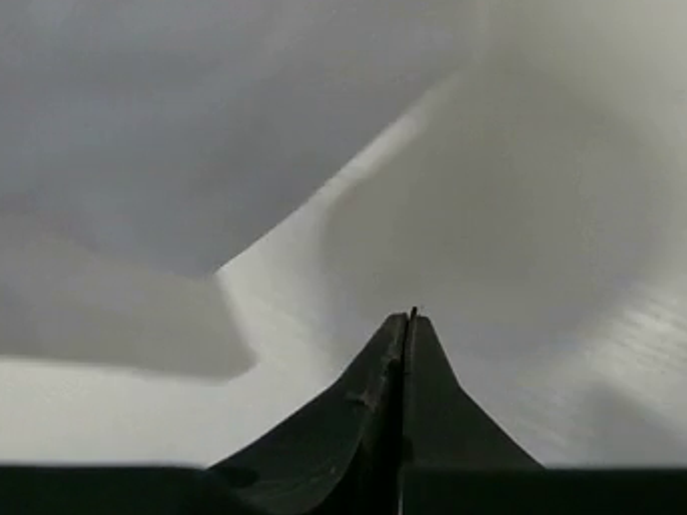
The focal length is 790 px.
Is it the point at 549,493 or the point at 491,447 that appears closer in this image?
the point at 549,493

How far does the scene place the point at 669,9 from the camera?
10.55 inches

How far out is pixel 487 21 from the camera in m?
0.298

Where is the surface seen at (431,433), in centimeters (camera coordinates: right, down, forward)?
(1.0, 2.0, 9.1)

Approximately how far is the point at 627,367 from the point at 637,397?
0.034 ft

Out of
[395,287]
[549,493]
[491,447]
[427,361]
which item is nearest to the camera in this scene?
[549,493]

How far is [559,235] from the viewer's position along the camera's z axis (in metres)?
0.274

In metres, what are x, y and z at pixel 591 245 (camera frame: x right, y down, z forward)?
(0.087, -0.004, 0.269)

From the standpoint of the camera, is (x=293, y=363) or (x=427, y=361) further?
(x=293, y=363)

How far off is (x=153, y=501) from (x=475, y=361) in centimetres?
25.5

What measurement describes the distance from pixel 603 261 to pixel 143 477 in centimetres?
25.1

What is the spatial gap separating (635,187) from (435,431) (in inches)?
7.91

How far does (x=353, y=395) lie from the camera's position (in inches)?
4.16

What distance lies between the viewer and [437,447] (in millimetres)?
86

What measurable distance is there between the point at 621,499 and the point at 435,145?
27.6 centimetres

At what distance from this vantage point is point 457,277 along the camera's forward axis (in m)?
0.289

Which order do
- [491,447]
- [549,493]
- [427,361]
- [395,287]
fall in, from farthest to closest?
[395,287], [427,361], [491,447], [549,493]

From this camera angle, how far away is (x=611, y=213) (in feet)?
0.876

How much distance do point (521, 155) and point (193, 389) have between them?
16.5 cm

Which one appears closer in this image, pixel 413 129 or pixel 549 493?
pixel 549 493

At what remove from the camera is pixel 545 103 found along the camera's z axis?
0.284m

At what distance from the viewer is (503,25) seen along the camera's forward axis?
295mm

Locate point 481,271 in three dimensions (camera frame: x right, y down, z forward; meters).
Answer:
(0.051, 0.005, 0.286)
